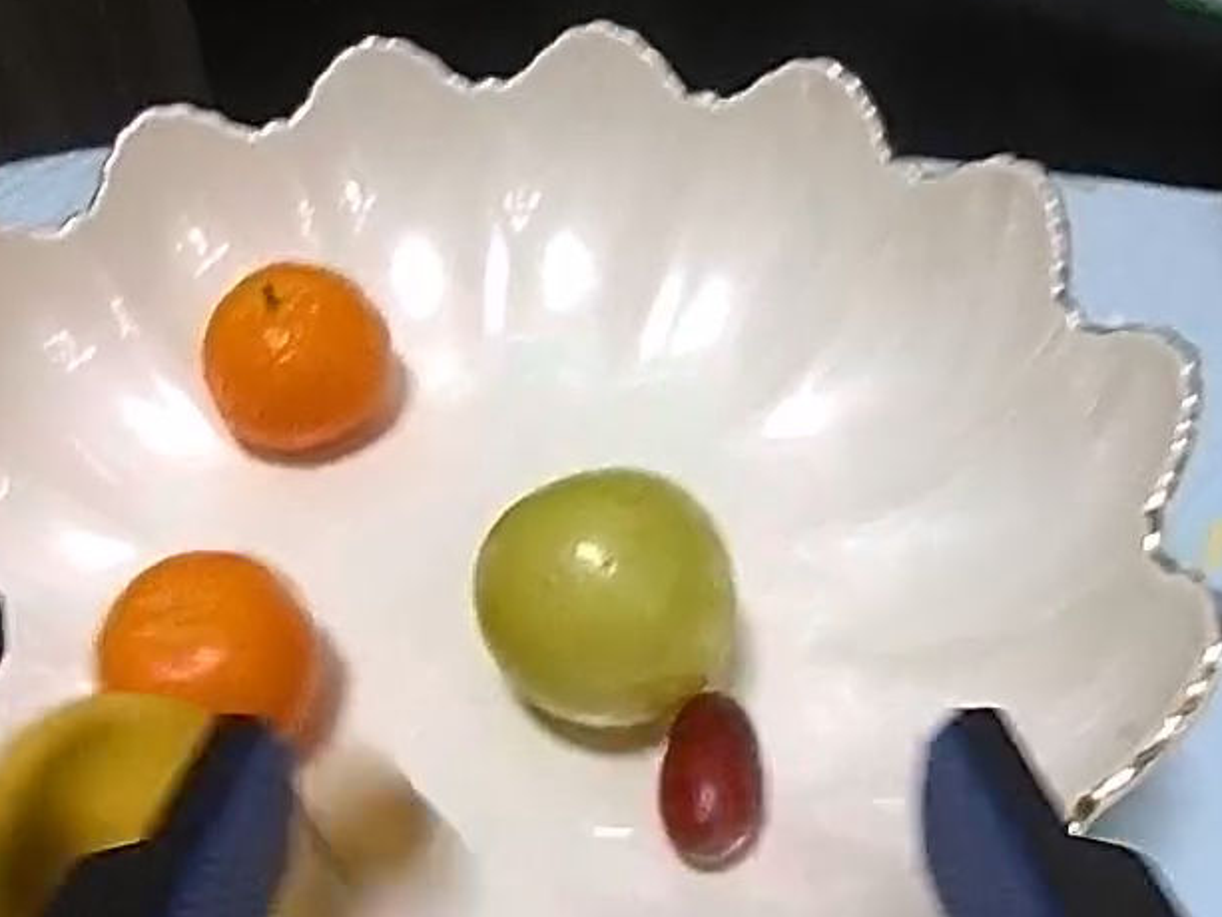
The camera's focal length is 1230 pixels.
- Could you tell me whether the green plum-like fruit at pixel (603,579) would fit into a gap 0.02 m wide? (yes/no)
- No.
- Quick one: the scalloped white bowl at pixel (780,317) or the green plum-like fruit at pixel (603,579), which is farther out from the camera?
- The scalloped white bowl.
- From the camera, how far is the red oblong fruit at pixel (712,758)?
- 0.214 m.
